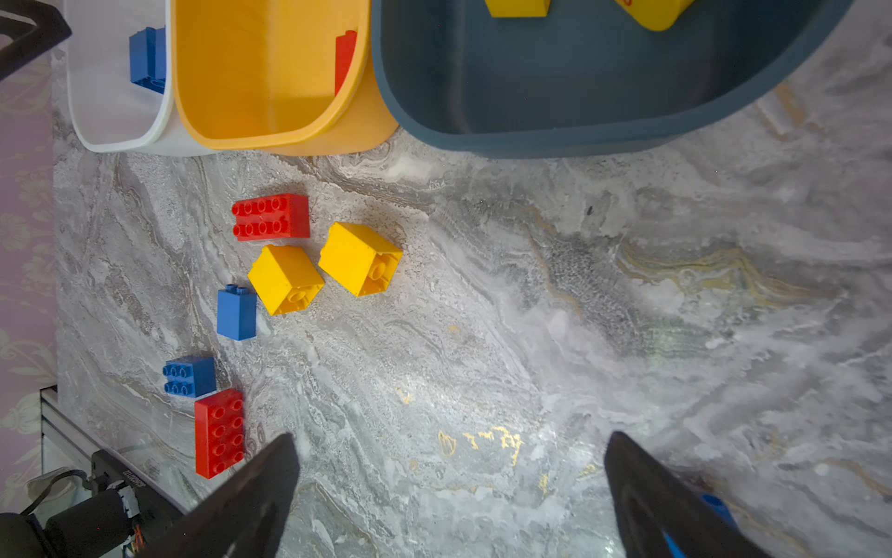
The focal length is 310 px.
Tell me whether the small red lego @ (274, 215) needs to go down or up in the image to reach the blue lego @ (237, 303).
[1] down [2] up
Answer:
[1]
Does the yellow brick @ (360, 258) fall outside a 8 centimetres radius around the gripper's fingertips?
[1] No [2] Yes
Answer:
[2]
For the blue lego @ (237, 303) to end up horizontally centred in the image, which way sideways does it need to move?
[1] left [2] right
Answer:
[2]
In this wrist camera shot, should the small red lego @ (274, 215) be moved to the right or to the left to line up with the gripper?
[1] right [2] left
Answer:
[1]
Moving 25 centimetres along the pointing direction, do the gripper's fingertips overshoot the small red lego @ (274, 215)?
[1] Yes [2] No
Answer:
[1]
